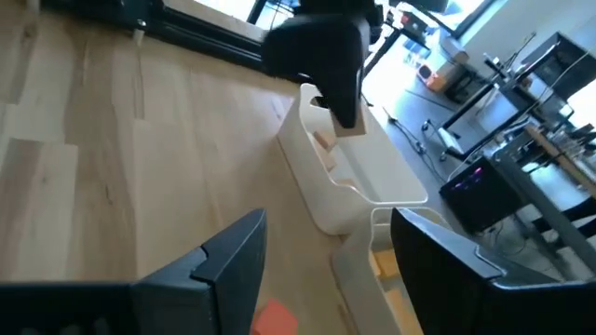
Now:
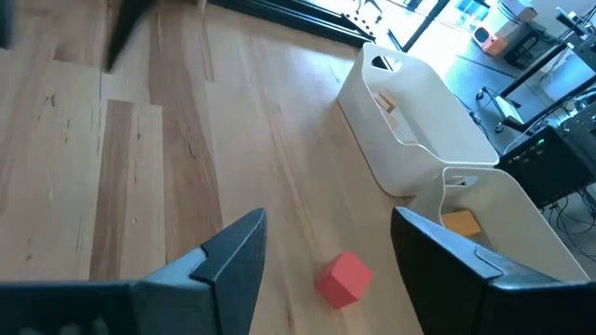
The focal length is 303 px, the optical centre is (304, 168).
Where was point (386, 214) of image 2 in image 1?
[322, 255]
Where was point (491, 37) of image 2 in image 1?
[433, 75]
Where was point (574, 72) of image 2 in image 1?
[501, 108]
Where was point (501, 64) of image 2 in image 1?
[442, 99]
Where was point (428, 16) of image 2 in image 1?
[378, 52]
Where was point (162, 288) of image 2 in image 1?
on the gripper
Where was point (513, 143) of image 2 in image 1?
[455, 171]
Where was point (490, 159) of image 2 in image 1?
[418, 198]
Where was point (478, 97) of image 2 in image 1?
[423, 128]
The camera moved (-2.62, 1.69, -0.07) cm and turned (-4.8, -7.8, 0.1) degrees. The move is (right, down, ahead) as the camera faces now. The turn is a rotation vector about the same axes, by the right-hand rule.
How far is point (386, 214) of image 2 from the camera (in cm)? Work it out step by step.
Same point in image 1: (322, 255)
Lens distortion: small
Corrected for the turn = (322, 255) rotated by (4.8, 7.8, -0.1) degrees = (363, 229)
Disparity in x = 363 - 386 = -23 px
Pixels from centre = 363 - 304 = 59 px
Depth = (focal length * move right - pixels from centre * move ahead) / disparity = (303 * (-2.62) - 59 * (-0.07)) / (-23) = (-793.86 - (-4.13)) / (-23) = -789.73 / (-23) = 34.3 cm
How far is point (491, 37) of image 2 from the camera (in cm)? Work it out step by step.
Same point in image 1: (433, 75)
Lens distortion: small
Corrected for the turn = (433, 75) rotated by (4.8, 7.8, -0.1) degrees = (490, 38)
Disparity in x = 490 - 491 = -1 px, too small to triangulate
Depth by eye: about 442.6 cm
